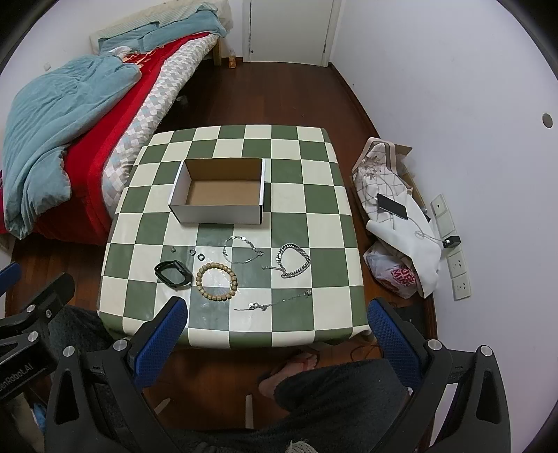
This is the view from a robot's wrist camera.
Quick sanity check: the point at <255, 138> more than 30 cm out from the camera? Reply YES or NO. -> YES
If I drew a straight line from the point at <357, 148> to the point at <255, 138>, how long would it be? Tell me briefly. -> My estimate is 92.4 cm.
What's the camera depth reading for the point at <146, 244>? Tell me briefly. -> The camera is 39.7 cm from the point at <146, 244>.
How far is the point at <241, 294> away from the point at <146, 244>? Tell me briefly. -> About 23.1 cm, straight-line.
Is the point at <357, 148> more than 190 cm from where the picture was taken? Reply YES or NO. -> NO
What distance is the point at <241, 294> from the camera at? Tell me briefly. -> I'd say 37.3 cm.
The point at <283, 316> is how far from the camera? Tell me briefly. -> It's 36.2 cm away.
